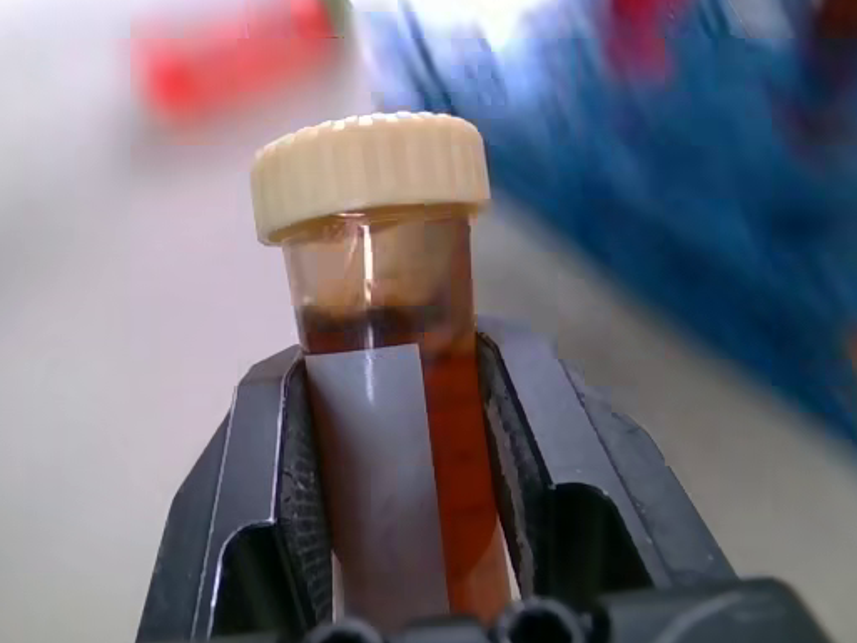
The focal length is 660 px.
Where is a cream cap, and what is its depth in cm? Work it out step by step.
Position in the image: (356, 164)
Endpoints: (253, 189), (483, 152)
Size in the image = sqrt((483 - 253)^2 + (189 - 152)^2) = 233 px
Actual size: about 3.0 cm
Depth = focal length * actual size / size in the image = 660 * 3.0 / 233 = 8.5 cm
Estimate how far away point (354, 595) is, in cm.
8.4
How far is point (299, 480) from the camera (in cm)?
7.6
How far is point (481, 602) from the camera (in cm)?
8.4
